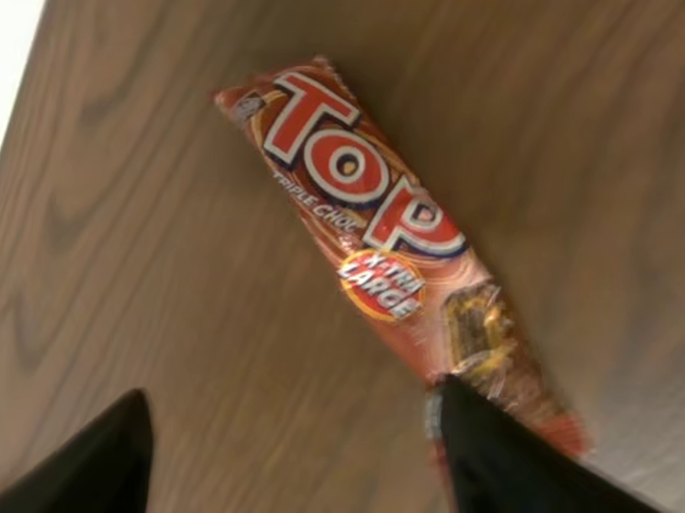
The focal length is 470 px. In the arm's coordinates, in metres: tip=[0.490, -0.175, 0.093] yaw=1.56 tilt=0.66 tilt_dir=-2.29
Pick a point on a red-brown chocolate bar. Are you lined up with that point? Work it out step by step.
Red-brown chocolate bar: at (420, 287)
Where the gripper would land if lowered straight down: (408, 342)
Error right in the image ≈ 0.005 m
Error up in the image ≈ 0.021 m
Image right, in the arm's axes = (cos(yaw), sin(yaw)) = (cos(1.56), sin(1.56)) = (0.011, 1.000)
Image up, in the arm's axes = (-sin(yaw), cos(yaw)) = (-1.000, 0.011)
Move = error right × image right + error up × image up = 0.005 × (0.011, 1.000) + 0.021 × (-1.000, 0.011) = (-0.021, 0.005) m
Goal = tip + move = (0.490, -0.175) + (-0.021, 0.005) = (0.469, -0.170) m
Distance to move = √((-0.021)² + 0.005²) = 0.022 m
Lined up (within 0.02 m)? 0.022 ≥ 0.02, so no
